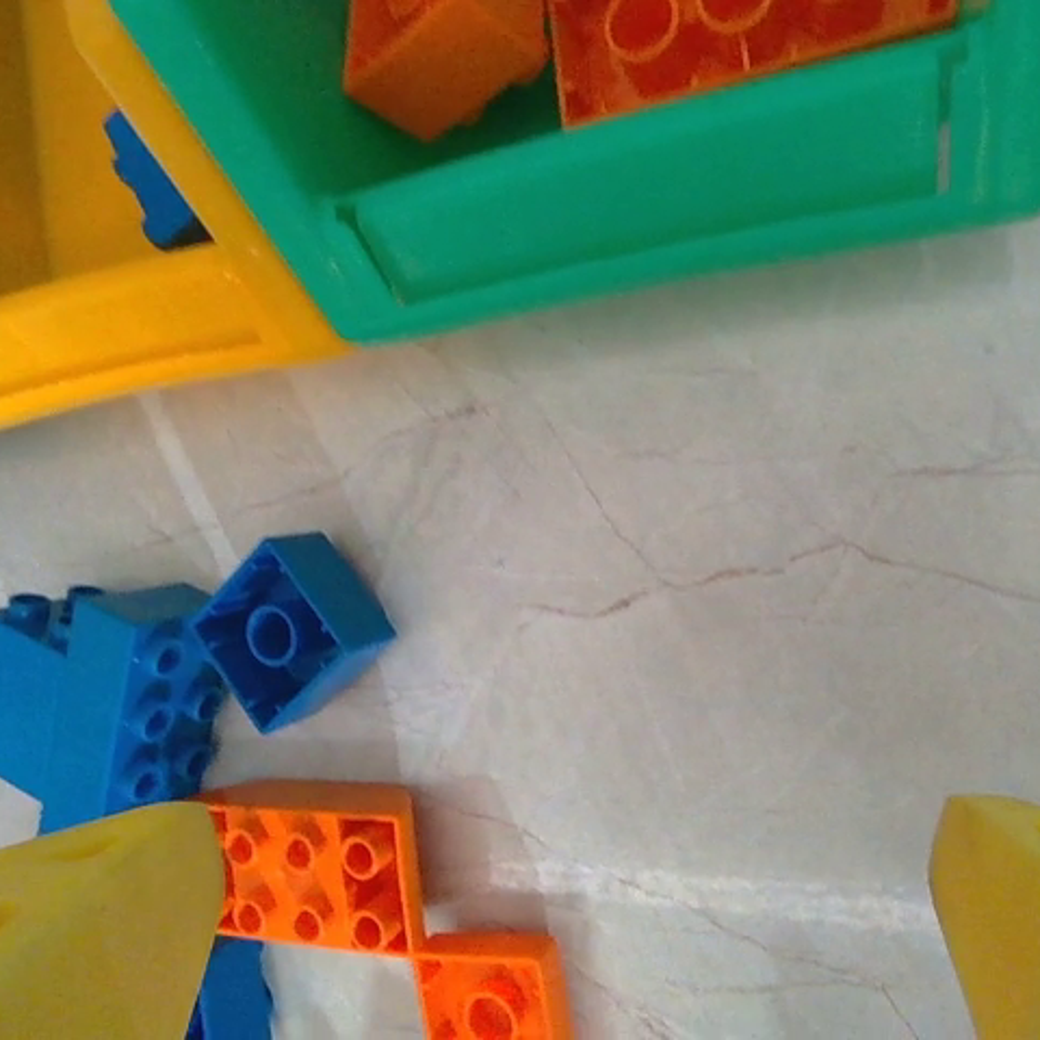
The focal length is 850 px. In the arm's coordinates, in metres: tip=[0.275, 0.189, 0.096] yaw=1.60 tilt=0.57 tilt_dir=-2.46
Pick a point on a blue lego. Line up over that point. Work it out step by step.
Blue lego: pixel (293, 627)
Where the gripper would land: (722, 689)
Error right in the image ≈ -0.088 m
Error up in the image ≈ 0.012 m
Image right, in the arm's axes = (cos(yaw), sin(yaw)) = (cos(1.60), sin(1.60)) = (-0.029, 1.000)
Image up, in the arm's axes = (-sin(yaw), cos(yaw)) = (-1.000, -0.029)
Move = error right × image right + error up × image up = -0.088 × (-0.029, 1.000) + 0.012 × (-1.000, -0.029) = (-0.009, -0.088) m
New position = tip + move = (0.275, 0.189) + (-0.009, -0.088) = (0.266, 0.101) m
Distance to move = √((-0.009)² + (-0.088)²) = 0.088 m
Lined up to begin with (within 0.02 m)? 0.088 ≥ 0.02, so no
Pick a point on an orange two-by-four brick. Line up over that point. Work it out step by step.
Orange two-by-four brick: pixel (317, 854)
Where the gripper would land: (722, 689)
Error right in the image ≈ -0.084 m
Error up in the image ≈ -0.038 m
Image right, in the arm's axes = (cos(yaw), sin(yaw)) = (cos(1.60), sin(1.60)) = (-0.029, 1.000)
Image up, in the arm's axes = (-sin(yaw), cos(yaw)) = (-1.000, -0.029)
Move = error right × image right + error up × image up = -0.084 × (-0.029, 1.000) + (-0.038) × (-1.000, -0.029) = (0.040, -0.083) m
New position = tip + move = (0.275, 0.189) + (0.040, -0.083) = (0.315, 0.106) m
Distance to move = √(0.040² + (-0.083)²) = 0.092 m
Lined up to begin with (within 0.02 m)? 0.092 ≥ 0.02, so no
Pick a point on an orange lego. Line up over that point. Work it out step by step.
Orange lego: pixel (427, 63)
Where the gripper would land: (722, 689)
Error right in the image ≈ -0.040 m
Error up in the image ≈ 0.112 m
Image right, in the arm's axes = (cos(yaw), sin(yaw)) = (cos(1.60), sin(1.60)) = (-0.029, 1.000)
Image up, in the arm's axes = (-sin(yaw), cos(yaw)) = (-1.000, -0.029)
Move = error right × image right + error up × image up = -0.040 × (-0.029, 1.000) + 0.112 × (-1.000, -0.029) = (-0.111, -0.043) m
New position = tip + move = (0.275, 0.189) + (-0.111, -0.043) = (0.164, 0.146) m
Distance to move = √((-0.111)² + (-0.043)²) = 0.119 m
Lined up to begin with (within 0.02 m)? 0.119 ≥ 0.02, so no
